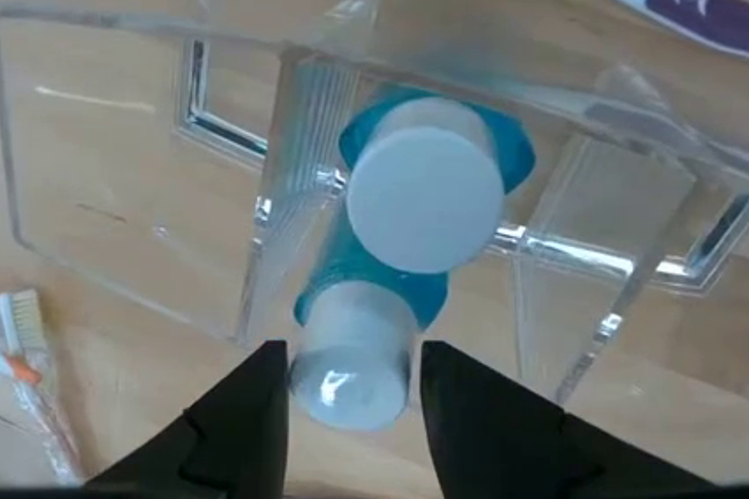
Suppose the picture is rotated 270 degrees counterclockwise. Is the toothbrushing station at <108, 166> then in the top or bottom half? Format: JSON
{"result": "top"}
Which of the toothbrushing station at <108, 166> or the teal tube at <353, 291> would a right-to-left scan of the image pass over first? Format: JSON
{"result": "the teal tube"}
